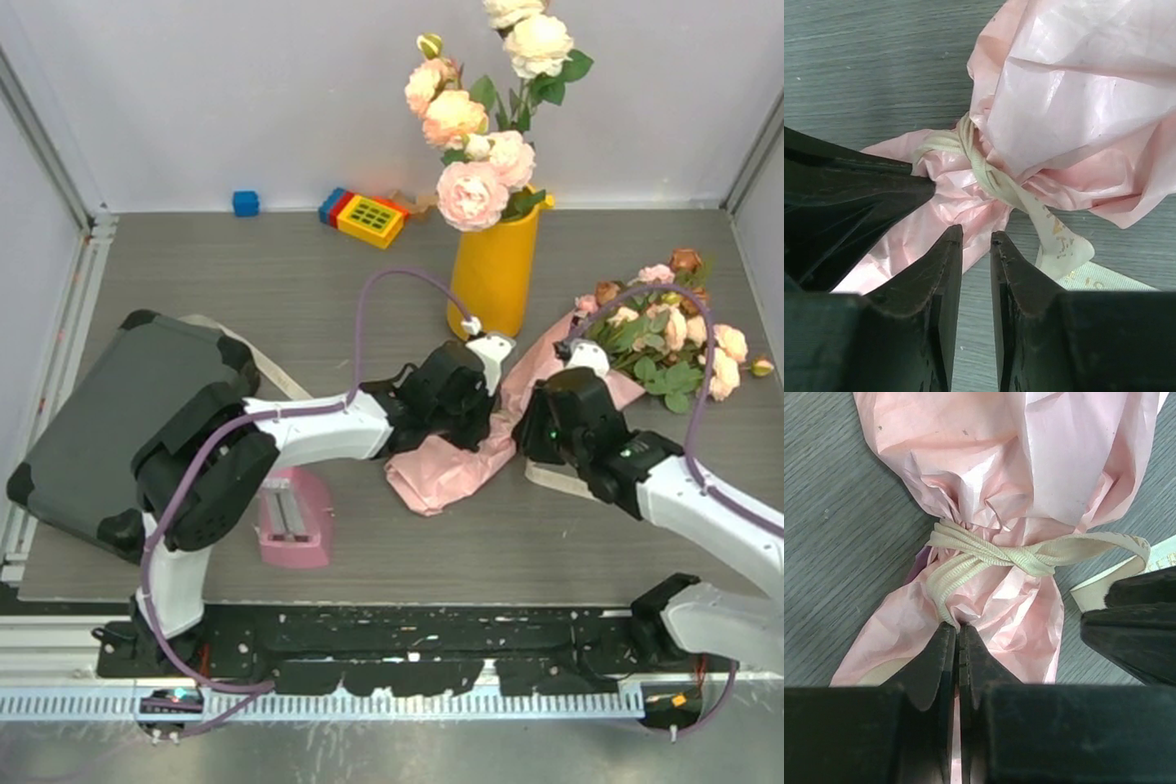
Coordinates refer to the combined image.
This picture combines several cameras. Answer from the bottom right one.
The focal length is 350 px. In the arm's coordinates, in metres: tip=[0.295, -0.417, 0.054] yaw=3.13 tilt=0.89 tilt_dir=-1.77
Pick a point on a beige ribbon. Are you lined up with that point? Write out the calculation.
Beige ribbon: pixel (983, 559)
Where the gripper would land if it went straight down: (940, 624)
Offset right in the image ≈ 0.009 m
Offset up in the image ≈ 0.030 m
Image right, in the arm's axes = (cos(yaw), sin(yaw)) = (cos(3.13), sin(3.13)) = (-1.000, 0.012)
Image up, in the arm's axes = (-sin(yaw), cos(yaw)) = (-0.012, -1.000)
Move = offset right × image right + offset up × image up = 0.009 × (-1.000, 0.012) + 0.030 × (-0.012, -1.000) = (-0.009, -0.030) m
Target = tip + move = (0.295, -0.417) + (-0.009, -0.030) = (0.286, -0.447) m
Length of the move = √((-0.009)² + (-0.030)²) = 0.031 m
Lined up (within 0.02 m)? 0.031 ≥ 0.02, so no
